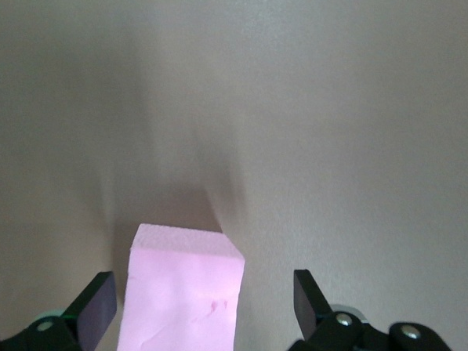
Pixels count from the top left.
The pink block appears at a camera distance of 6.2 in.
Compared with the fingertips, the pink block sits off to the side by 0.4 in left.
